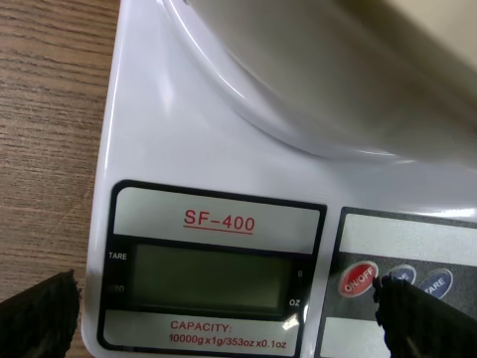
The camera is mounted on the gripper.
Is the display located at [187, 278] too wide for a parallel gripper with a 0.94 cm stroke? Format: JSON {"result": true}
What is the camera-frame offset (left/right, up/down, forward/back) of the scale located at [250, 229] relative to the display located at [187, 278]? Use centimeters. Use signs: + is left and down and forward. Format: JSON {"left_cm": -2.0, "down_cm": -1.6, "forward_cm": 0.0}
